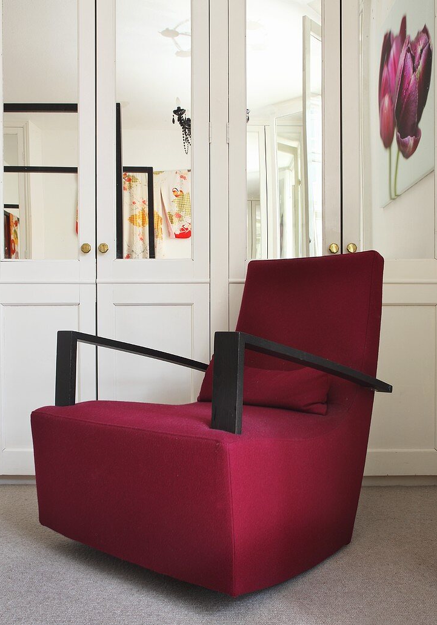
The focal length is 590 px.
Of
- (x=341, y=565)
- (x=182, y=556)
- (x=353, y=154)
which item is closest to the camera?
(x=182, y=556)

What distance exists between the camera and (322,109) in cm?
234

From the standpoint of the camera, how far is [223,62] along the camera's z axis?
7.68ft

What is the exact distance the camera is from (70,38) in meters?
2.37

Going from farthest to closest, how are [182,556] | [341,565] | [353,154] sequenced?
[353,154] → [341,565] → [182,556]

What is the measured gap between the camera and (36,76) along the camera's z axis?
2.38m

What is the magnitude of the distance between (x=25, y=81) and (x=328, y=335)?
1620 mm

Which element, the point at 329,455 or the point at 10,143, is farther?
the point at 10,143

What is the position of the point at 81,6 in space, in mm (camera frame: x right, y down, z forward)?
(-545, -1220, 2348)

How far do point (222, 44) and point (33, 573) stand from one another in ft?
6.51

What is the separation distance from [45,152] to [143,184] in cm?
42

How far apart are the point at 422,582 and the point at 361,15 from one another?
2055mm

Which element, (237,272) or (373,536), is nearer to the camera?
(373,536)

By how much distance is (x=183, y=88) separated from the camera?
2366mm

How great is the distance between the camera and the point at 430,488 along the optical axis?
7.45 ft

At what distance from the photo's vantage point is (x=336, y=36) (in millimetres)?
2333

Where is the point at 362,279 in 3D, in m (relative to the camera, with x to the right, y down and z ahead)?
(0.42, -0.10, 1.71)

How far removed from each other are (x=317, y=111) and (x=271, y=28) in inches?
14.8

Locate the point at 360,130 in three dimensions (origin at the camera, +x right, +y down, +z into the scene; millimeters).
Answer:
(567, -728, 2352)

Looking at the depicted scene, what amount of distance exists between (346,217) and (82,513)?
150 centimetres

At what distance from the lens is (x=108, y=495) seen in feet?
4.62

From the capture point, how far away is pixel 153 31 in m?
2.35

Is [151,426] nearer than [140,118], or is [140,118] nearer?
[151,426]
